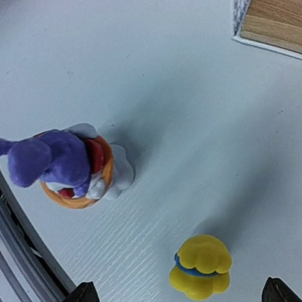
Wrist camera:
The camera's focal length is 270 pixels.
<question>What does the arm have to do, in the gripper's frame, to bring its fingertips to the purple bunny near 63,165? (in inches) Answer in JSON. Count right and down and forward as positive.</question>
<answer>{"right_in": -2.0, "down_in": -1.5, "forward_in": 1.5}</answer>
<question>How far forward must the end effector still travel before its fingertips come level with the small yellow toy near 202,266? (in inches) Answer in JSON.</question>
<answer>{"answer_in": 0.9}</answer>
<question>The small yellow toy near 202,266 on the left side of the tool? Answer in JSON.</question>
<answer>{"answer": false}</answer>
